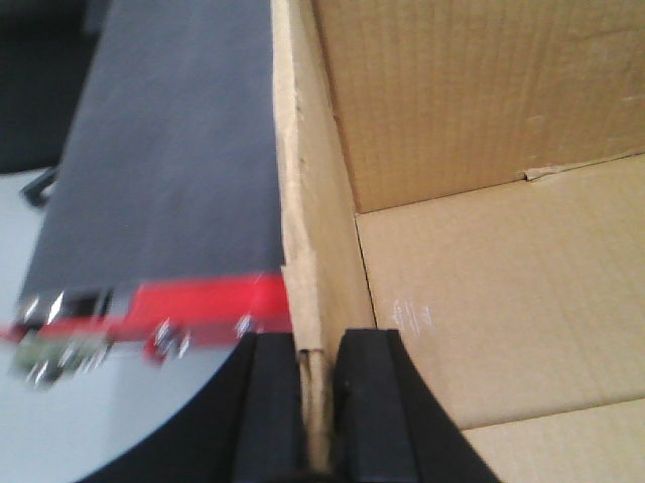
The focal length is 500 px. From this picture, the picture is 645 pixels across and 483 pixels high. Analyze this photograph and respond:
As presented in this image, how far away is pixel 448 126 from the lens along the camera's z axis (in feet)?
0.947

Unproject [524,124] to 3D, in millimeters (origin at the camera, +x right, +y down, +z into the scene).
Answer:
(125, -56, 293)

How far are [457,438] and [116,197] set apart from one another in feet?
1.811

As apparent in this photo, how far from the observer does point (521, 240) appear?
315 mm

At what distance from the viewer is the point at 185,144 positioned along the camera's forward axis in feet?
1.950

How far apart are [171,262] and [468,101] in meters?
0.342

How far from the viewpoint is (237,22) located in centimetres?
71.0

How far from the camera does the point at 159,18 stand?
0.754m

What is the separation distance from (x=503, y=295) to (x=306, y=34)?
7.73 inches

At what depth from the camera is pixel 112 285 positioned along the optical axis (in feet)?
1.657

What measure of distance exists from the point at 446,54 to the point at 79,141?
0.531 metres

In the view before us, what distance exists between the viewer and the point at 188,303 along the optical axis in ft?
1.550

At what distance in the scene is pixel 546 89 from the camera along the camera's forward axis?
27.4cm

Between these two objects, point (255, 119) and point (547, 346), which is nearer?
point (547, 346)

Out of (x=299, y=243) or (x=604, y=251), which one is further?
(x=604, y=251)

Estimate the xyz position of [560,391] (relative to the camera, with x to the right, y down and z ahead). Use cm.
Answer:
(13.5, 9.4, 27.0)

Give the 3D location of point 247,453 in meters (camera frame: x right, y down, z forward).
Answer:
(-0.009, 0.035, 0.074)

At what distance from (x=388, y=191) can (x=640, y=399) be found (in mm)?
179

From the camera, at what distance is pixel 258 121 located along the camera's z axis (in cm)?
59.3

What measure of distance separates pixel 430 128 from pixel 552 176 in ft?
0.334

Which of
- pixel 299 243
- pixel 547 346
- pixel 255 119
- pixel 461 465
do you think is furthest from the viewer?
pixel 255 119

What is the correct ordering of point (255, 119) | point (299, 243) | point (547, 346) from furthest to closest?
point (255, 119), point (547, 346), point (299, 243)

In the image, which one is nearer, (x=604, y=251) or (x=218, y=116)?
(x=604, y=251)
